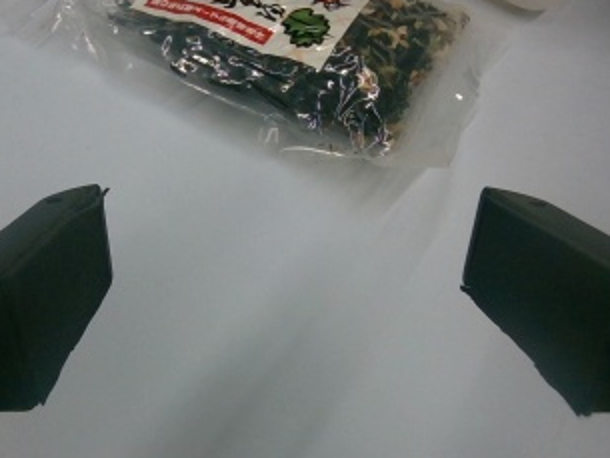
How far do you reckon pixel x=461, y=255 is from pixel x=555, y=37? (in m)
My estimate is 0.217 metres.
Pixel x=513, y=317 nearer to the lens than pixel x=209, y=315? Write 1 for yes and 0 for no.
1
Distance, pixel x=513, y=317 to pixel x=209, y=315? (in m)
It's about 0.122 metres.
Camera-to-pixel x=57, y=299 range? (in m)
Depth: 0.074 metres.
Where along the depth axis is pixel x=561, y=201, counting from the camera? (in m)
Somewhere near 0.252 metres.
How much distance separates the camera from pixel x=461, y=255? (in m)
0.220 metres or so.
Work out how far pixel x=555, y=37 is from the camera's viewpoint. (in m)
0.334 metres from the camera.
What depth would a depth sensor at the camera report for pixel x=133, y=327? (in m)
Roughly 0.168 metres from the viewpoint.
